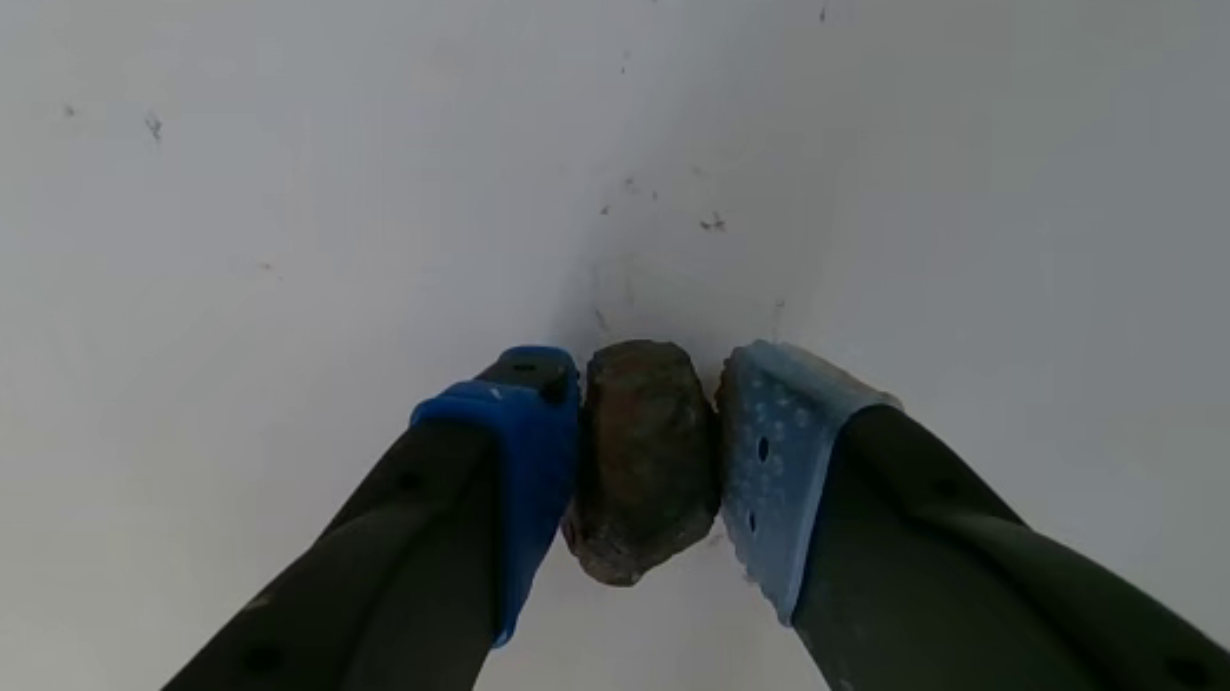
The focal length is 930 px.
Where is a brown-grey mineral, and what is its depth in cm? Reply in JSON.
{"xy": [642, 479], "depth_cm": 11.9}
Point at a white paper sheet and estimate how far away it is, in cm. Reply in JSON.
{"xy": [274, 154], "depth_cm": 11.1}
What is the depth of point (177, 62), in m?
0.107
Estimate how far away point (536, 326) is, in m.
0.117
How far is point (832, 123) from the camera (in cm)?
11.1
